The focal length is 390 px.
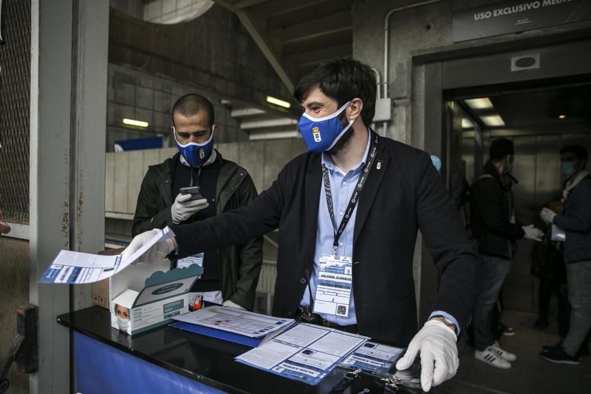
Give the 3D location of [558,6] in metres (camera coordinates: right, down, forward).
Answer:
(1.88, -1.36, 2.80)

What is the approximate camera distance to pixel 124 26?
571 cm

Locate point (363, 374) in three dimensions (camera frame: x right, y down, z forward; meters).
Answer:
(0.18, 0.48, 1.05)

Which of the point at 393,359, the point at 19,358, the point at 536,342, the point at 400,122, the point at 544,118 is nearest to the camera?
the point at 393,359

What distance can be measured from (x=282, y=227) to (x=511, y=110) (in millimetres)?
4371

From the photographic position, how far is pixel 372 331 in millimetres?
1526

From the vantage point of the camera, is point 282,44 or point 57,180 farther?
point 282,44

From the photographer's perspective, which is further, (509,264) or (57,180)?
(509,264)

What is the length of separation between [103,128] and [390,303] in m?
1.45

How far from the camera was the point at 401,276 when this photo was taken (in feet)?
5.32

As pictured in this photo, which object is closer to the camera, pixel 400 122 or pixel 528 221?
pixel 400 122

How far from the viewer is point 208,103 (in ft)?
7.71

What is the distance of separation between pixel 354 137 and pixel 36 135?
130 centimetres

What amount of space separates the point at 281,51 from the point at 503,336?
5251mm

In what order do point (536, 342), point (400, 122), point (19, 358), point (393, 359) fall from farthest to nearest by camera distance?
point (536, 342), point (400, 122), point (19, 358), point (393, 359)

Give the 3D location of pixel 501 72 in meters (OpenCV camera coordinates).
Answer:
(1.69, -1.02, 3.21)

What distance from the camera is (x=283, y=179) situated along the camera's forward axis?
1.87 metres

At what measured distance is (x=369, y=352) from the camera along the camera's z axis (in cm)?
120

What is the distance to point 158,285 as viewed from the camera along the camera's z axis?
1.42 metres

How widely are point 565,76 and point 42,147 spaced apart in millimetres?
3499

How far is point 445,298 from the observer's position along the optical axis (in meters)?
1.25

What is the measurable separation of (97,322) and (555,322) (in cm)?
525

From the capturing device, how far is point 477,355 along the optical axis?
12.2 feet
